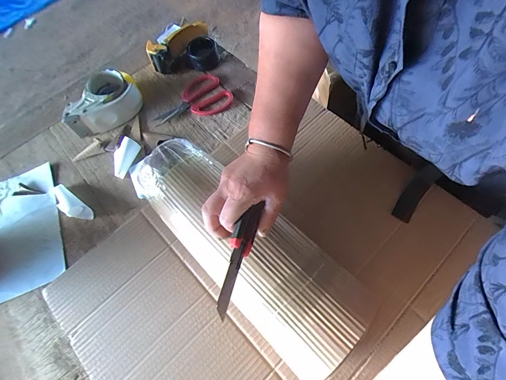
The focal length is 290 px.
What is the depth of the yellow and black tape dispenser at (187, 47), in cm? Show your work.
Edge pixels: (145, 48), (217, 48)
Actual span ≈ 18.0 cm
Apparent span = 217 − 145 = 72 px
Distance = focal length × actual span / apparent span = 290 × 18.0 / 72 = 72.5 cm
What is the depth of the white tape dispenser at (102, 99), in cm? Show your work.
Edge pixels: (132, 76), (78, 135)
Actual span ≈ 18.2 cm
Apparent span = √((132 − 78)² + (135 − 76)²) = 80 px
Distance = focal length × actual span / apparent span = 290 × 18.2 / 80 = 66.0 cm
